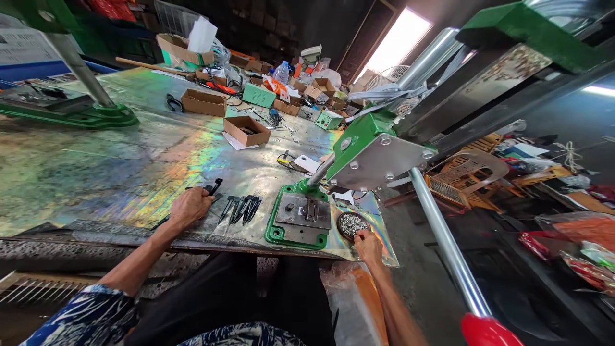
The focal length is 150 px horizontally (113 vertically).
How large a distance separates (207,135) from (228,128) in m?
0.083

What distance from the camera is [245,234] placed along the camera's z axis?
1.219 ft

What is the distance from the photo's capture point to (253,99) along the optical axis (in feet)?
2.713

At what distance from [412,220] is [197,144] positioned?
6.417 ft

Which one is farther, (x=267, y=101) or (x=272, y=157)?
(x=267, y=101)

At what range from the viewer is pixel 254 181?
0.488m

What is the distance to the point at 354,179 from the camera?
0.769ft

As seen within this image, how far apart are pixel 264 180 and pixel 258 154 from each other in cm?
15.2

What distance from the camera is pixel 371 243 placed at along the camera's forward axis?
1.242 ft

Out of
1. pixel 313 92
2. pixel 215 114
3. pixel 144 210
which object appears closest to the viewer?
pixel 144 210

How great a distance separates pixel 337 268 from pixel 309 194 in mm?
471

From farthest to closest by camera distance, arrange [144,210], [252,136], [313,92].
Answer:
[313,92], [252,136], [144,210]

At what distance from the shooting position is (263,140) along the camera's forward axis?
0.628 metres

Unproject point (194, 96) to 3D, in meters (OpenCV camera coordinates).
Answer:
(-0.457, -0.430, 0.635)

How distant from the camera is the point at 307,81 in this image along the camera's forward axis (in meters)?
1.153

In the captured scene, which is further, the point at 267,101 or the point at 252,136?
the point at 267,101

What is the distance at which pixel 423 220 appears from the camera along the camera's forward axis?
150.5 centimetres

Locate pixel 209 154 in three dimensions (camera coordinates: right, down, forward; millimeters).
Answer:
(-312, -86, 504)

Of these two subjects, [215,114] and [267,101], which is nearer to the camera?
[215,114]

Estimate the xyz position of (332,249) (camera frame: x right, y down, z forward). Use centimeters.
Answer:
(7.9, 27.7, 41.3)

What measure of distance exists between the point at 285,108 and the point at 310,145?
0.363 meters

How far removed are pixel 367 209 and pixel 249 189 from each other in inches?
17.34

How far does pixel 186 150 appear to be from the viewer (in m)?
0.486
